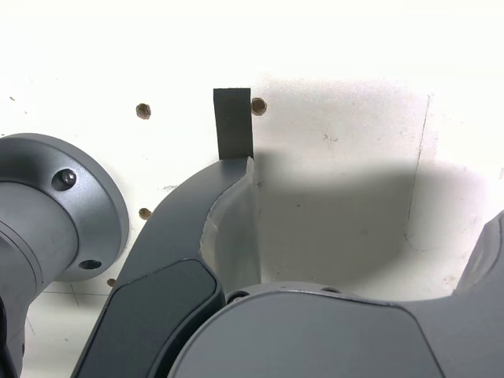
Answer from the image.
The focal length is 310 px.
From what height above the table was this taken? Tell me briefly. It's 16.8 centimeters up.
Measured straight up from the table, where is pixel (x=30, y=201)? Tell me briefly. It's 3.3 centimeters up.
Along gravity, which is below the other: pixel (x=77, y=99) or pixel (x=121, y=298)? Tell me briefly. Pixel (x=77, y=99) is lower.
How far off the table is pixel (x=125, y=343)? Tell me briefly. Its height is 12.8 centimeters.
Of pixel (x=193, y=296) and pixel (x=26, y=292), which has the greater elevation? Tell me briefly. It's pixel (x=193, y=296).
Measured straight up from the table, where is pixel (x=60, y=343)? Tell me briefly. It's 0.0 centimeters up.
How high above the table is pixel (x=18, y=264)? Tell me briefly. It's 6.1 centimeters up.
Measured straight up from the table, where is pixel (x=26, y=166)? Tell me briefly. It's 1.8 centimeters up.
